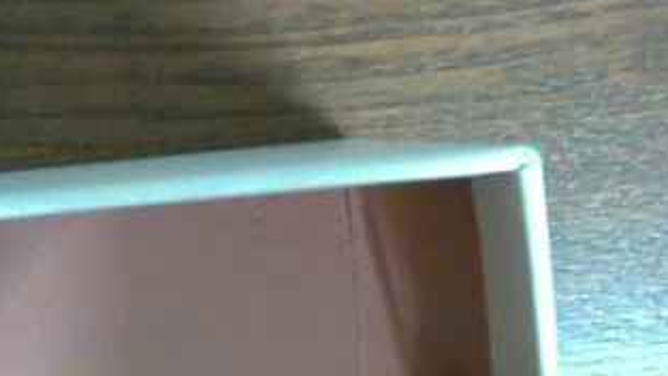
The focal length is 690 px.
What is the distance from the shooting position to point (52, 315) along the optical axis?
14.1 centimetres

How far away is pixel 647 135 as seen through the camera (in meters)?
0.157

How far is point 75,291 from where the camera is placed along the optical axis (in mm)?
141

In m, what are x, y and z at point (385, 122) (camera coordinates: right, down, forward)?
(0.011, -0.014, 0.149)

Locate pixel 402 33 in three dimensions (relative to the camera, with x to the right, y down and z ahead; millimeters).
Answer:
(14, -33, 148)

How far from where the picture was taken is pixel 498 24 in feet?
0.495

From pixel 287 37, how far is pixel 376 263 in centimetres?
5.1

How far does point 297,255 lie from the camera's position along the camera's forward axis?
147mm

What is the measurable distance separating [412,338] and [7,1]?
11.0 centimetres

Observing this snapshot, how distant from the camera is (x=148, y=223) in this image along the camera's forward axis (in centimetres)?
14.1

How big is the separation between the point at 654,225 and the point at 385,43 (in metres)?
0.071

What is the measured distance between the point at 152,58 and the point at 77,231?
3.9 cm

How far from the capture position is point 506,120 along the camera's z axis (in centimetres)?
15.2

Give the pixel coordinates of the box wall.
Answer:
(515,332)

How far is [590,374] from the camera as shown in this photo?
0.159 meters
